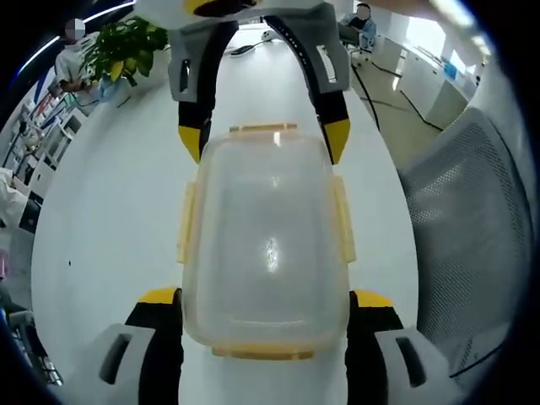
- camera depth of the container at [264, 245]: 14.7 cm
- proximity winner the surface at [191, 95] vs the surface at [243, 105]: the surface at [191, 95]
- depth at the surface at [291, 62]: 36.3 cm
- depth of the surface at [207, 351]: 13.4 cm
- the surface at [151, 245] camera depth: 18.4 cm
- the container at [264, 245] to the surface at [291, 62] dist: 49.1 cm
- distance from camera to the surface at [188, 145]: 13.3 cm
